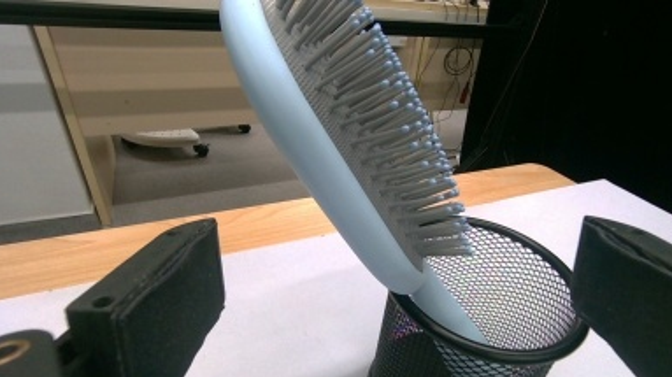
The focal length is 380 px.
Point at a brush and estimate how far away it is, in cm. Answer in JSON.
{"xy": [332, 93], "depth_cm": 9.9}
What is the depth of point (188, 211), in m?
1.408
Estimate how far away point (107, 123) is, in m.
1.152
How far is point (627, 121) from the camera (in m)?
1.181
